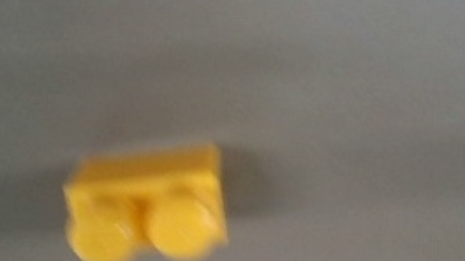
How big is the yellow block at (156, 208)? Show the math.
True size ≈ 6.3 cm
Edges: (71, 217), (223, 201)
Size in the image = √((223 - 71)² + (217 - 201)²) = 153 px
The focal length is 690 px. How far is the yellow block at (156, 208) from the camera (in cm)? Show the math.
Distance = focal length × true size / size in the image = 690 × 6.3 / 153 = 28.4 cm
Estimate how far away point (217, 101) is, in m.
0.310
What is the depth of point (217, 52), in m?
0.304
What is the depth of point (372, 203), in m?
0.326
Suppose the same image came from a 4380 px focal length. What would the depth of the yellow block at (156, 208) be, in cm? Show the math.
Distance = focal length × true size / size in the image = 4380 × 6.3 / 153 = 180.4 cm
